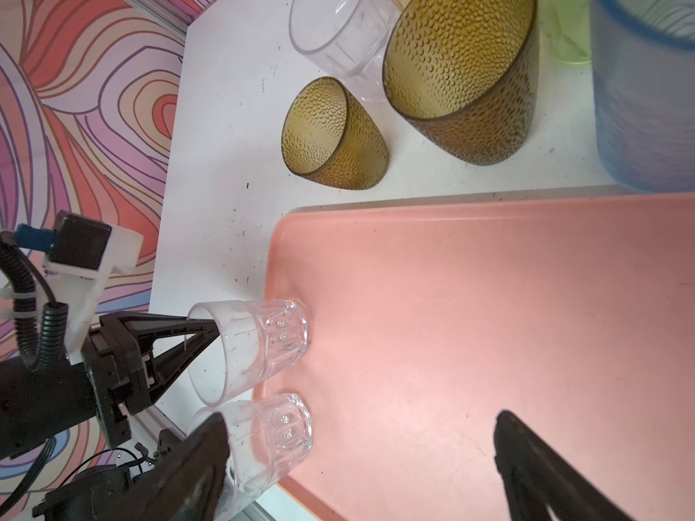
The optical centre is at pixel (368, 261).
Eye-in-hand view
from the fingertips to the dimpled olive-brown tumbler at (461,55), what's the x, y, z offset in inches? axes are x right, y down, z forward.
(2.7, -7.0, 3.9)
